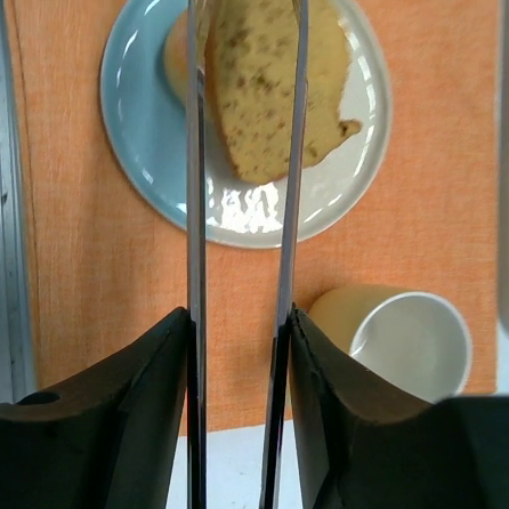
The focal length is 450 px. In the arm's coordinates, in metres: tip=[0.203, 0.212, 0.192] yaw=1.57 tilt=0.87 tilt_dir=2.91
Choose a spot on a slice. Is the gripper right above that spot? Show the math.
Slice: pixel (253, 31)
Going straight down, the gripper lands at: (186, 279)
Offset right in the picture ≈ 0.029 m
Offset up in the picture ≈ 0.143 m
Picture right, in the arm's axes = (cos(yaw), sin(yaw)) = (cos(1.57), sin(1.57)) = (0.001, 1.000)
Picture up, in the arm's axes = (-sin(yaw), cos(yaw)) = (-1.000, 0.001)
Move = offset right × picture right + offset up × picture up = 0.029 × (0.001, 1.000) + 0.143 × (-1.000, 0.001) = (-0.143, 0.029) m
Goal = tip + move = (0.203, 0.212) + (-0.143, 0.029) = (0.060, 0.241) m
Distance to move = √((-0.143)² + 0.029²) = 0.146 m
Lined up (within 0.02 m)? 0.146 ≥ 0.02, so no
